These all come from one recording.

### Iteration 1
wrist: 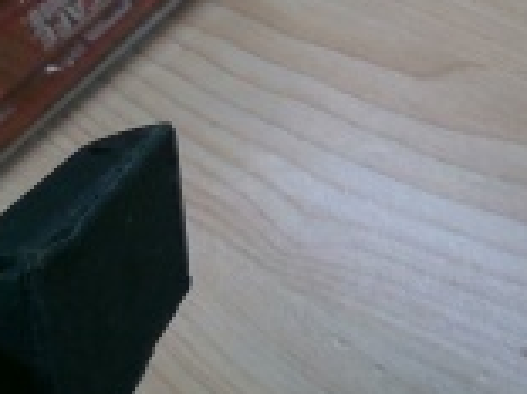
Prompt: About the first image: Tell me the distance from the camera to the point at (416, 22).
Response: 0.219 m


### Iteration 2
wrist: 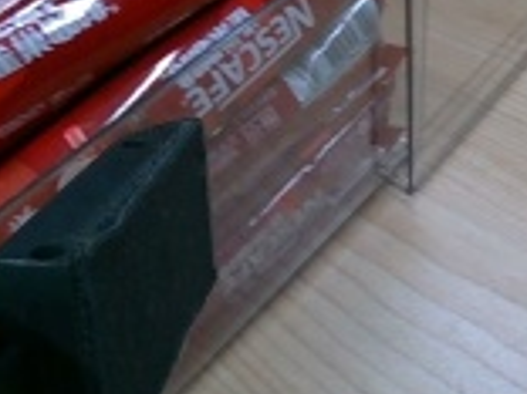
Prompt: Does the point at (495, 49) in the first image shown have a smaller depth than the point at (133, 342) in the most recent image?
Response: no

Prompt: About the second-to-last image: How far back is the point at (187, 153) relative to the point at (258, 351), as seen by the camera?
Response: 0.035 m

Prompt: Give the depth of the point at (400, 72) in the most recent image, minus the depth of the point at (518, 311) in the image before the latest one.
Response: 0.042 m

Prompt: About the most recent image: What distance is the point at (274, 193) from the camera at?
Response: 0.191 m

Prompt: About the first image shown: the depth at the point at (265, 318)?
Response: 0.174 m

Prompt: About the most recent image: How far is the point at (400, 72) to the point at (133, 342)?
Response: 0.144 m

